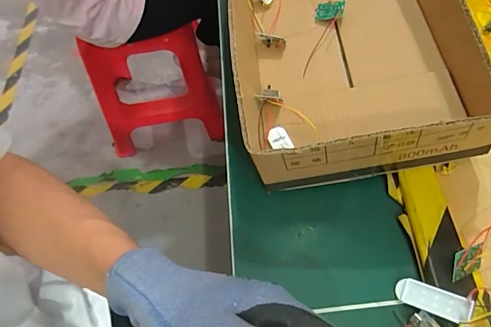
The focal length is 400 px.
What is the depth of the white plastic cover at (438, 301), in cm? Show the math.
Edge pixels: (395, 287), (472, 315)
True size: about 6.6 cm
Apparent size = sqrt((472 - 395)^2 + (315 - 287)^2) = 82 px
Distance from the camera = focal length * true size / apparent size = 400 * 6.6 / 82 = 32.2 cm
